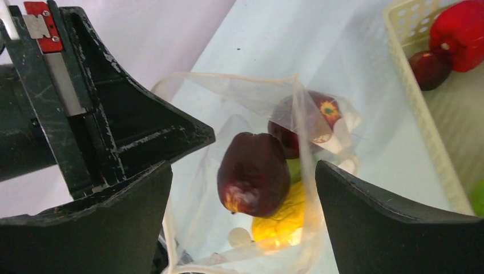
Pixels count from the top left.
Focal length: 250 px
Operator: Sweeping your eyes across the image from right to left, which do you reach first, the red pepper seen at (458, 27) or the red wrinkled fruit seen at (253, 176)?
Robot: The red pepper.
Operator: Working up from the photo's lower edge, would the red pepper seen at (458, 27) be met sooner than the red wrinkled fruit seen at (253, 176)?
Robot: No.
